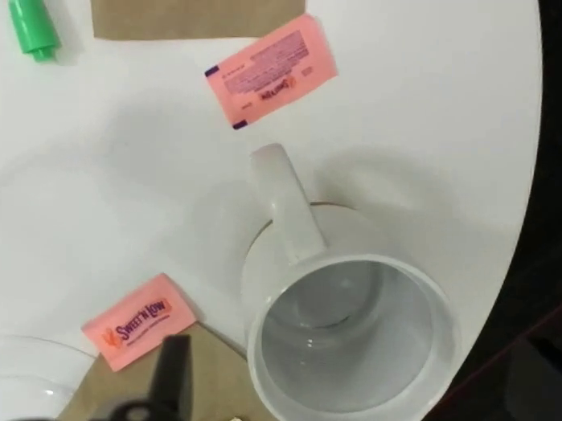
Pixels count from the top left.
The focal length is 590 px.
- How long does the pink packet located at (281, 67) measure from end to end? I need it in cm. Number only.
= 6.3
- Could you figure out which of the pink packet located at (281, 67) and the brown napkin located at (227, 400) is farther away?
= brown napkin
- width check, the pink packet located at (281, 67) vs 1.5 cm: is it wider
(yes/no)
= Yes.
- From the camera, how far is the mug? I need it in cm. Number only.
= 33.6
